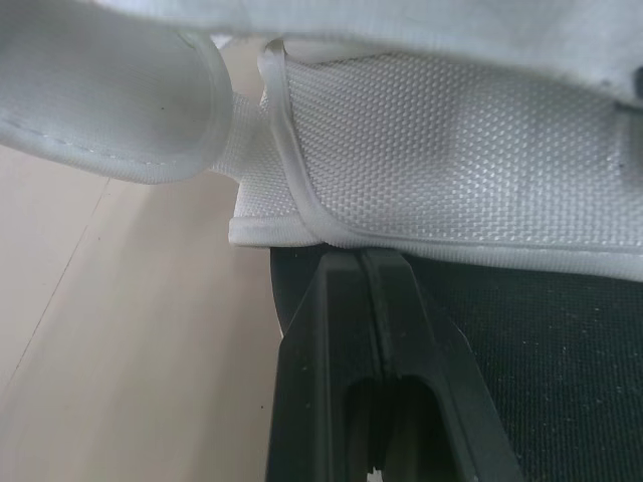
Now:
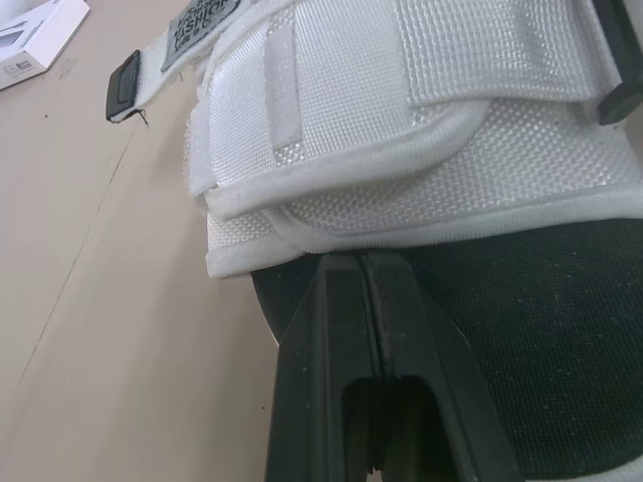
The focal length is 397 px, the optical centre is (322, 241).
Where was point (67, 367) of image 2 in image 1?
[62, 363]
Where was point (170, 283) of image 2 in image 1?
[169, 280]
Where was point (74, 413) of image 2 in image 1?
[69, 410]
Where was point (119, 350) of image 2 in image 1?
[116, 347]
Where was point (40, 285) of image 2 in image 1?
[35, 281]
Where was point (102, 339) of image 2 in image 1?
[99, 336]
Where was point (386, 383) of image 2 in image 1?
on the gripper
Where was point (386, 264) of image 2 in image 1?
on the gripper
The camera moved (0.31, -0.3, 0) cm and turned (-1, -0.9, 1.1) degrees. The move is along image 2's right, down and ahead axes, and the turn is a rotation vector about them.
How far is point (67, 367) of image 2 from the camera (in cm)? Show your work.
Same point in image 1: (62, 363)
Lens distortion: small
With the camera's turn undone = (62, 363) rotated by (1, 0.9, -1.1) degrees = (74, 359)
Shift in y = 359 - 367 = -8 px, too small to triangulate
Depth by eye ≈ 16.5 cm
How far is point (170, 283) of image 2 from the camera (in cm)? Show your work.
Same point in image 1: (169, 280)
Lens distortion: small
With the camera's turn undone = (169, 280) rotated by (1, 0.9, -1.1) degrees = (177, 276)
Shift in x = 177 - 170 = 7 px, too small to triangulate
Depth by eye ≈ 16.3 cm
